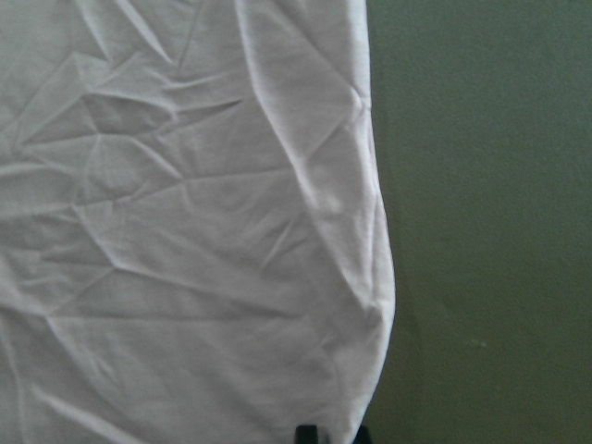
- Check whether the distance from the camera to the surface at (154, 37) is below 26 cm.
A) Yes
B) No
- A)
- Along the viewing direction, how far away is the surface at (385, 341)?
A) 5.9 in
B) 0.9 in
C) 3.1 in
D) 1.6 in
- A)
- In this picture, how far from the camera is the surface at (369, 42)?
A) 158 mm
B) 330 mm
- A)
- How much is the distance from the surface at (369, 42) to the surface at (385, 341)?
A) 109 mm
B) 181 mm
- A)
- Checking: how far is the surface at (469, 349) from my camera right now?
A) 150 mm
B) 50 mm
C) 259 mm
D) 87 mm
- A)
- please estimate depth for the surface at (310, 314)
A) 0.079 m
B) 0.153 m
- B)
